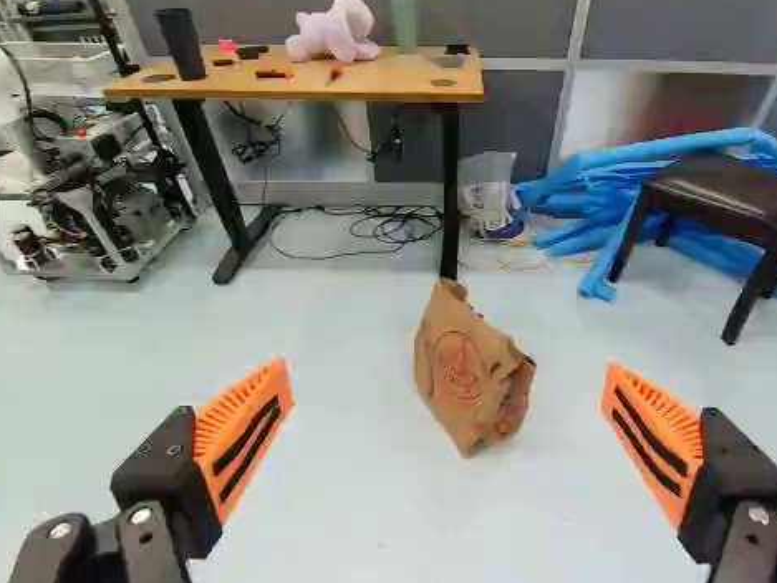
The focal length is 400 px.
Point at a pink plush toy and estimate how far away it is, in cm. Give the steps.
Location: (333, 28)
Edge pixels: (297, 26), (373, 26)
Span in the image = 373 - 297 = 76 px
Actual span ~ 24.2 cm
Distance = focal length * actual span / span in the image = 400 * 24.2 / 76 = 127.4 cm
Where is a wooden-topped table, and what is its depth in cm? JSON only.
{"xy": [300, 83], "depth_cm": 110.8}
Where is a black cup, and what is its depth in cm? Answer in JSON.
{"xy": [183, 42], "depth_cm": 107.9}
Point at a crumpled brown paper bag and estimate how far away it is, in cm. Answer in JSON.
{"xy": [468, 373], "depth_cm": 99.8}
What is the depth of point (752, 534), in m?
0.099
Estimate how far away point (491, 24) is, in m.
1.452
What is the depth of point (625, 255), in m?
1.468
